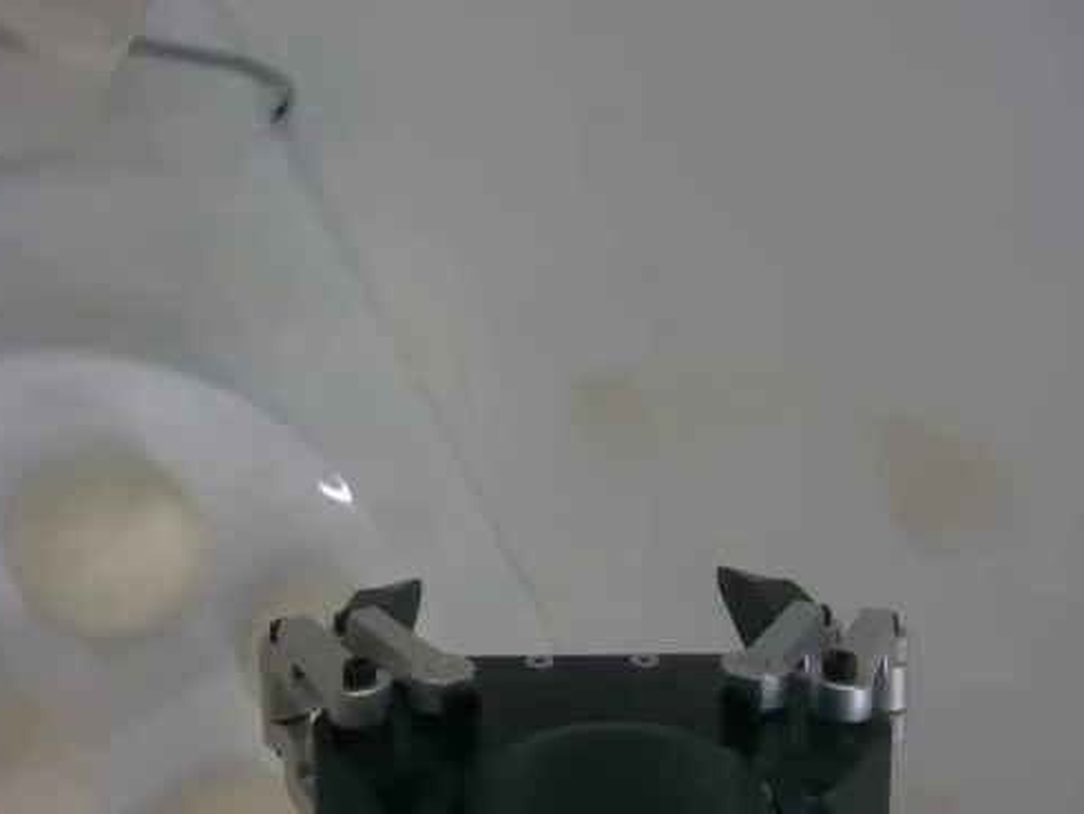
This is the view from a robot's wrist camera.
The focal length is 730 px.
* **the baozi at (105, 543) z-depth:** 34.3 centimetres
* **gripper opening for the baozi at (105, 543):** 9.5 centimetres
